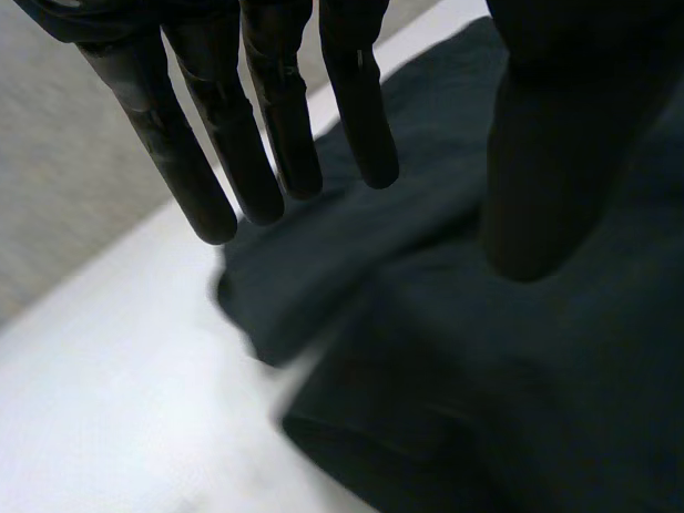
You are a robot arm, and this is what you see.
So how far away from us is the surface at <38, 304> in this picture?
67.3 centimetres

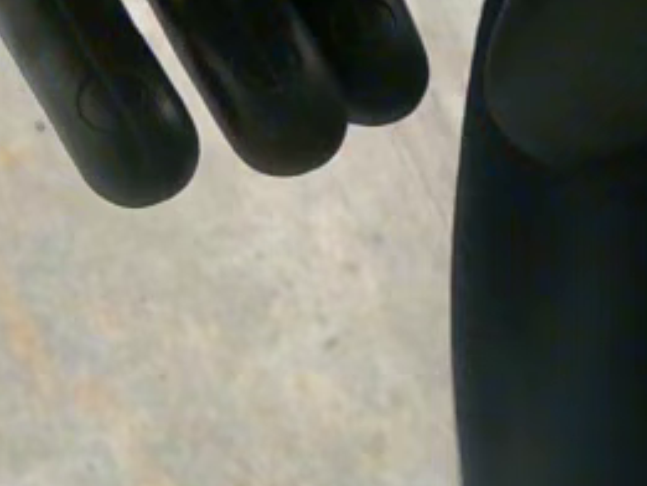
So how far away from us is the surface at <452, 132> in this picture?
80.6 centimetres

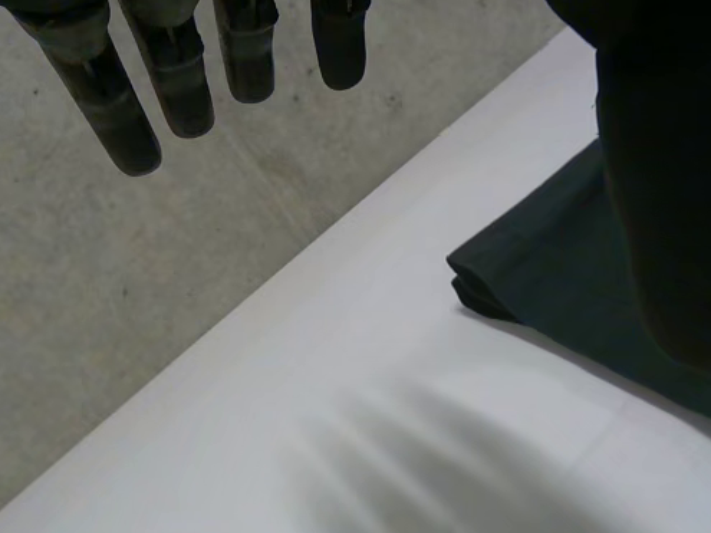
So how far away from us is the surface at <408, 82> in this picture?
77.5 centimetres

